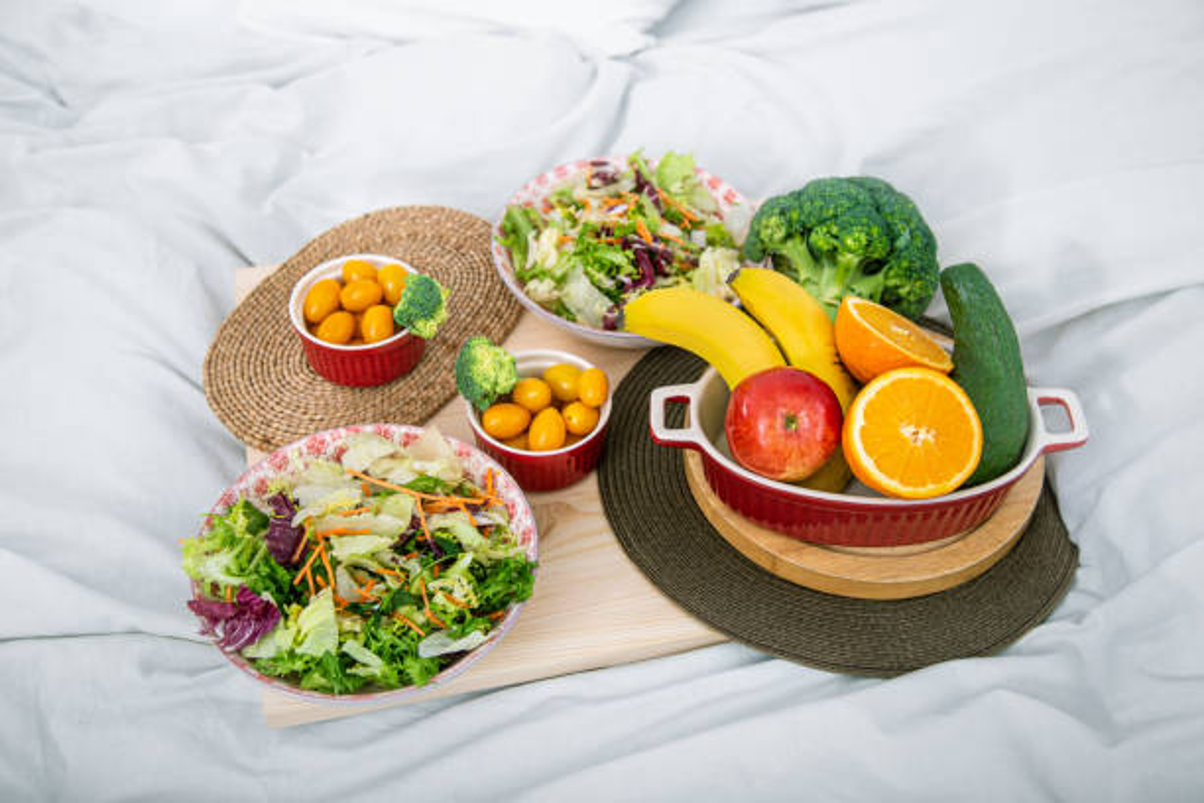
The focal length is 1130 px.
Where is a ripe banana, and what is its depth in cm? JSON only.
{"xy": [799, 345], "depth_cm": 72.3}
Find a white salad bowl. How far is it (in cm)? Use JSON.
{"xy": [331, 451], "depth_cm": 73.3}
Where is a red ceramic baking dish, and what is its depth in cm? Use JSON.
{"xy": [846, 506], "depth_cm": 64.9}
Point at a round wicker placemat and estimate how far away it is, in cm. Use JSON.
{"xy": [787, 605], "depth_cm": 69.9}
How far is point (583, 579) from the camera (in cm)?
72.9
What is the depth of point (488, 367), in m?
0.725
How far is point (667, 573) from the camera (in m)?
0.716
